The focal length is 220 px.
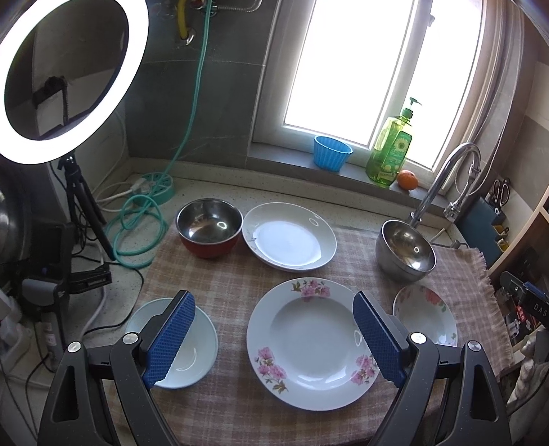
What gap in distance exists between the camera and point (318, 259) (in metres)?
0.396

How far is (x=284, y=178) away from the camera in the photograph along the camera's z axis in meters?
0.591

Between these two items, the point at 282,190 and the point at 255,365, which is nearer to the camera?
the point at 255,365

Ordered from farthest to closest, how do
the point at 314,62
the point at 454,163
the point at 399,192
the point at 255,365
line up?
the point at 399,192 → the point at 314,62 → the point at 454,163 → the point at 255,365

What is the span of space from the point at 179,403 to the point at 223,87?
594 mm

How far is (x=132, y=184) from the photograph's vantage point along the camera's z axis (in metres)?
0.488

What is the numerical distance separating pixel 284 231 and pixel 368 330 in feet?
1.194

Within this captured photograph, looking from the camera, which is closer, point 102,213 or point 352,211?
point 102,213

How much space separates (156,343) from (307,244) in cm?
38.5

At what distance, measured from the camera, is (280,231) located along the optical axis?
445 millimetres

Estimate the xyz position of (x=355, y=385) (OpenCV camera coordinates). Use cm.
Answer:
(10.9, 21.6, 22.3)

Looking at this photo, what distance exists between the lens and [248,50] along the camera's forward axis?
1.242ft

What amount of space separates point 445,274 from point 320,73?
667 millimetres

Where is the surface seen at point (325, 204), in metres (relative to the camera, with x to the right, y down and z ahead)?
(0.145, -0.053, 0.621)

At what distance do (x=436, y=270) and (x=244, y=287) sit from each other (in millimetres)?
491

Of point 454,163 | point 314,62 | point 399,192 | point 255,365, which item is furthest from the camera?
point 399,192

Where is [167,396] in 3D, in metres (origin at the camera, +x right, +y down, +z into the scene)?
(-0.135, 0.216, 0.189)

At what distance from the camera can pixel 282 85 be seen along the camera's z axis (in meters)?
0.538

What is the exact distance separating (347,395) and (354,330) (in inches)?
4.14

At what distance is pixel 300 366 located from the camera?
25.1 cm

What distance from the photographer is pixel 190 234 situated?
0.369 metres

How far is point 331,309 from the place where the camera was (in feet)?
1.054

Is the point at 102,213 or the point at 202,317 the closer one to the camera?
the point at 202,317
